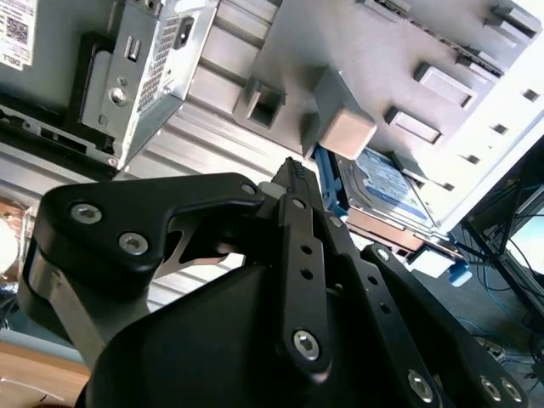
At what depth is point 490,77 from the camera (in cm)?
29.6

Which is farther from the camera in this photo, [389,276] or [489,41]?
[489,41]

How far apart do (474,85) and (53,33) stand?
343 mm

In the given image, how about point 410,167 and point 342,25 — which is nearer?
point 342,25

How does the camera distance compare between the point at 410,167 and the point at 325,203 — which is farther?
the point at 410,167

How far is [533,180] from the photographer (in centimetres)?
109.3

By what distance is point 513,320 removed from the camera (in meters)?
1.683

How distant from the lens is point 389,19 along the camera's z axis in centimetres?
28.4

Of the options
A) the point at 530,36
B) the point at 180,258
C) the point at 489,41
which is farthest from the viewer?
the point at 489,41

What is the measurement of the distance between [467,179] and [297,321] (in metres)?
0.390

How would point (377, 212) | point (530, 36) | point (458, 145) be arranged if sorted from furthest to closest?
point (458, 145) → point (530, 36) → point (377, 212)

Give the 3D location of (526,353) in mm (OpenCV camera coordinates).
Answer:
(1404, 831, 1829)

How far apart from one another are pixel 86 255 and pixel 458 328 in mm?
96

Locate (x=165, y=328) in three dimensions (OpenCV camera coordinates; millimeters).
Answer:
(-20, 24, 62)

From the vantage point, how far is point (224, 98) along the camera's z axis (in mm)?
343

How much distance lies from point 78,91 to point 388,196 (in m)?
0.221

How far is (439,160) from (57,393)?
3.463 ft

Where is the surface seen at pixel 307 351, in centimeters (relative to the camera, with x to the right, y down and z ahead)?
(0.7, 2.8, 6.3)

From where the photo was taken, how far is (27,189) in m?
0.407

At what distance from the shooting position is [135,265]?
0.069 meters

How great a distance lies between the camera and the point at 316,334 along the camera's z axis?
0.067 metres

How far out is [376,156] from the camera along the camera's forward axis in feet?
1.106

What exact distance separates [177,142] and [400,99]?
0.779 ft
